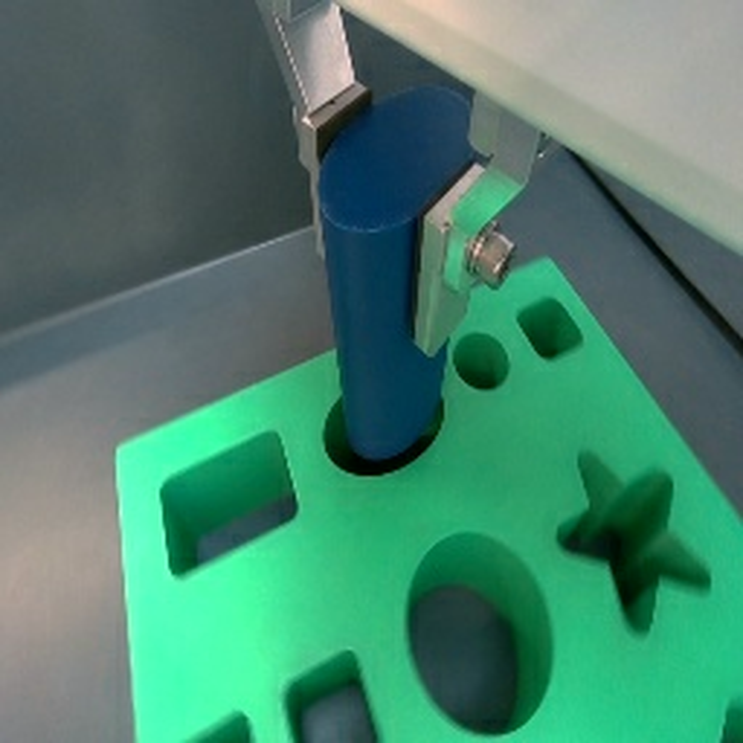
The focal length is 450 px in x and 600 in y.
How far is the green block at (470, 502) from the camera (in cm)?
18.5
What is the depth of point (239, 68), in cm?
26.4
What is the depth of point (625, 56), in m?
0.063
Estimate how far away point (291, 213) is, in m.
0.327
